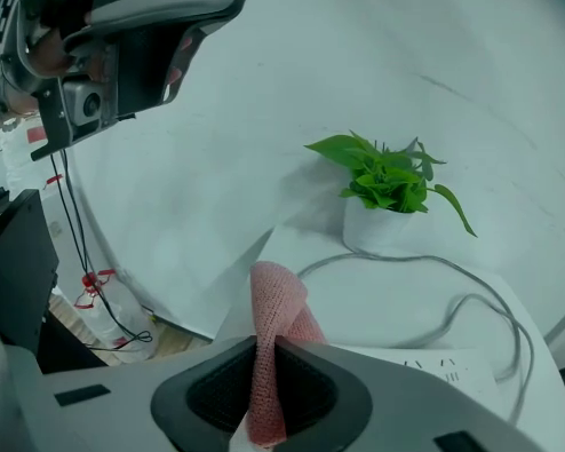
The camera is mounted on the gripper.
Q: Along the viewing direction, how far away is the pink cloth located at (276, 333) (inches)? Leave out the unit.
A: 3.5
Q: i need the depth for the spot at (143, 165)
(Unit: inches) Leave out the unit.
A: 14.4
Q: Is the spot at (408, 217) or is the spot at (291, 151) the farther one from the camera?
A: spot at (291, 151)
